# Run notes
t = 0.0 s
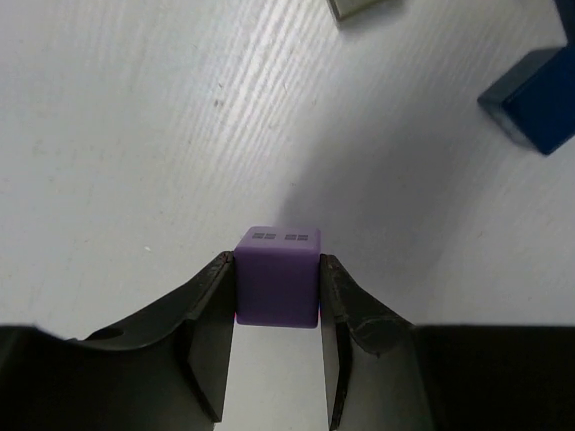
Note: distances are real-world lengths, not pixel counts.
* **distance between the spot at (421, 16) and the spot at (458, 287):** 0.133 m.
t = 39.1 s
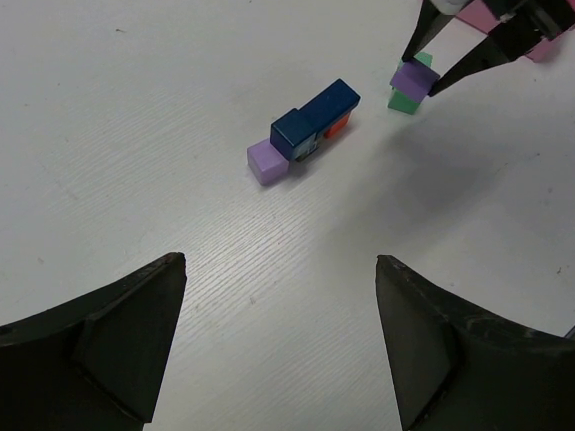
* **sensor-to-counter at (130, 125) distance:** 0.396 m.
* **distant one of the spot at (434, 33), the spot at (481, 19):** The spot at (481, 19).
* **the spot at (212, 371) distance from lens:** 0.328 m.
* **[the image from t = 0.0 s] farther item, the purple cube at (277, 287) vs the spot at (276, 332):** The spot at (276, 332).
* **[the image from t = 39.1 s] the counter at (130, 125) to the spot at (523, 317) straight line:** 0.425 m.
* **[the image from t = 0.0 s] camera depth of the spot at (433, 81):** 0.174 m.
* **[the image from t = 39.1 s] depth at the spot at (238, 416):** 0.318 m.
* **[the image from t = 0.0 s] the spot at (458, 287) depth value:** 0.205 m.
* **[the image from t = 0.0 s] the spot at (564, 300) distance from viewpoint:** 0.200 m.
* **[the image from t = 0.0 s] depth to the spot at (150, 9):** 0.178 m.
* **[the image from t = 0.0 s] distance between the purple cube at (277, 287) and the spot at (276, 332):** 0.102 m.
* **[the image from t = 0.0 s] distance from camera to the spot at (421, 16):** 0.166 m.
